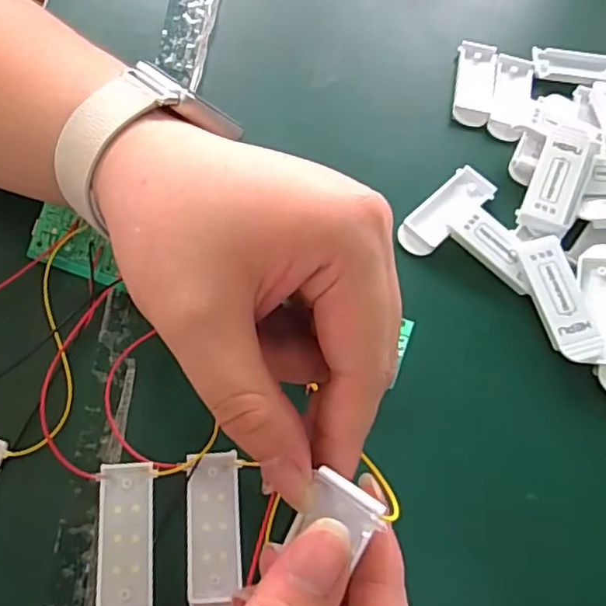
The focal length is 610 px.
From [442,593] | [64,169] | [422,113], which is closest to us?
[64,169]

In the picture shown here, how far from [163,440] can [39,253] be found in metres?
0.104

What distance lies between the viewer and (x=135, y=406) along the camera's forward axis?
0.840ft

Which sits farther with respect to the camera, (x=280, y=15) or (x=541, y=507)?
(x=280, y=15)

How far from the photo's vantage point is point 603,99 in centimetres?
34.3

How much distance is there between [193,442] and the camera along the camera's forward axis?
0.250m

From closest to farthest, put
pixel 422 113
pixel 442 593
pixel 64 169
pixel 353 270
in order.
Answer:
pixel 353 270, pixel 64 169, pixel 442 593, pixel 422 113

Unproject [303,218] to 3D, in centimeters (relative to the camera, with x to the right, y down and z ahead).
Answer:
(0.0, -2.4, 16.5)

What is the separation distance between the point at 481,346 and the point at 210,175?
164 mm

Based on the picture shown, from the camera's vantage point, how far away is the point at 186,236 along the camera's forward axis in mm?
170

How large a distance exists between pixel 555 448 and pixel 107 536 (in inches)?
7.26

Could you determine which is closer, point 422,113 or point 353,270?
point 353,270

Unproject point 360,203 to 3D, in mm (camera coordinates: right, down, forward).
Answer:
(16, -28, 169)

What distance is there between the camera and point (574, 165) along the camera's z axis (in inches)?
11.99

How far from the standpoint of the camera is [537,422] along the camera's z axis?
27.6 centimetres

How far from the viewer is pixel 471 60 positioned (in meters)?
0.354

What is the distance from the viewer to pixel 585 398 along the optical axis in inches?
11.12

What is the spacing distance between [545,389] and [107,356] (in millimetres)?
193

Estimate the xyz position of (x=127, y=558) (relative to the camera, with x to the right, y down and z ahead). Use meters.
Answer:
(-0.066, 0.093, 0.232)

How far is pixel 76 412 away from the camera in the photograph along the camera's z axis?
0.252 m

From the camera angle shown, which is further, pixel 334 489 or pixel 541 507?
pixel 541 507

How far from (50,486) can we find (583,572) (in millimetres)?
209
